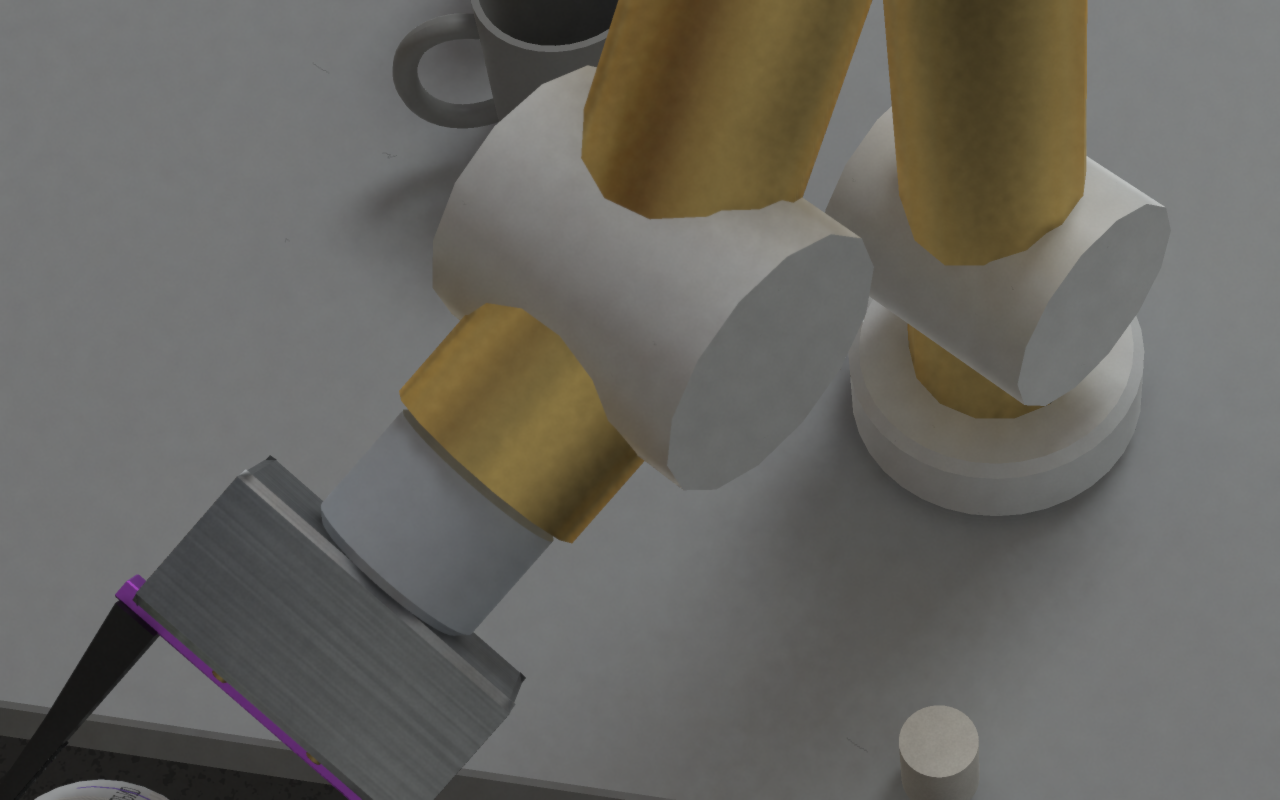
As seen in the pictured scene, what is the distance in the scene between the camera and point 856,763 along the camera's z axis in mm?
1104

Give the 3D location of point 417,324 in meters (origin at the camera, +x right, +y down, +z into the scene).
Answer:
(-0.087, -0.030, 1.223)

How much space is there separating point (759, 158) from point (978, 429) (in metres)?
0.337

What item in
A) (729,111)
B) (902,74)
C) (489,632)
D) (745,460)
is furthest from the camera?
(489,632)

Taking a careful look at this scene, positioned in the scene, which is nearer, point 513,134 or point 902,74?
point 513,134

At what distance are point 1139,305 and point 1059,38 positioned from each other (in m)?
0.176

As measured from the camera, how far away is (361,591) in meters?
0.842

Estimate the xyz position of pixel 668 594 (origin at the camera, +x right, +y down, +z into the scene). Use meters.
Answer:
(0.010, 0.072, 1.148)

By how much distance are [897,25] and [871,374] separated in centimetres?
21.5

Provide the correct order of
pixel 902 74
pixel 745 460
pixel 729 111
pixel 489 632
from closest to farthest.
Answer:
pixel 729 111, pixel 745 460, pixel 902 74, pixel 489 632

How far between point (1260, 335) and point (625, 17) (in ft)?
1.450

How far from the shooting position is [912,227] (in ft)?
3.473

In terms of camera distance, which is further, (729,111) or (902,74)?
(902,74)

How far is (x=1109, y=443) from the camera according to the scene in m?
1.135

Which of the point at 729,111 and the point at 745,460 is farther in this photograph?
the point at 745,460

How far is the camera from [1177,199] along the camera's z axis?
121.9cm

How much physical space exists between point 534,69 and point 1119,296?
0.802ft

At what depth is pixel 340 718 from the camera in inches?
33.23

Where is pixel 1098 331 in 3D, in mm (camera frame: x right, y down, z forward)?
(160, -24, 1089)

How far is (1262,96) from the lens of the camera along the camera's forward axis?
1.241 m

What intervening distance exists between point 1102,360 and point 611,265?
369mm

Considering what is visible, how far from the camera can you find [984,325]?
1.054 m

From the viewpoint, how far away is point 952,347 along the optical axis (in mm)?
1080
